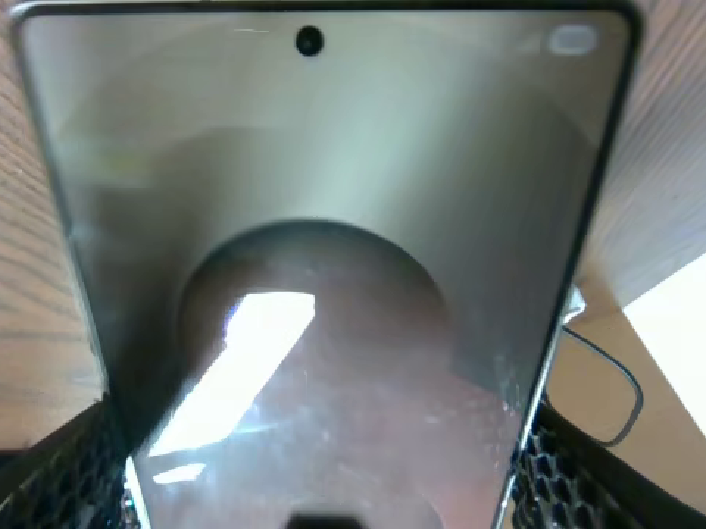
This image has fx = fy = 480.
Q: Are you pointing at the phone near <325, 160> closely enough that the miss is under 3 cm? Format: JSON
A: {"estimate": false}
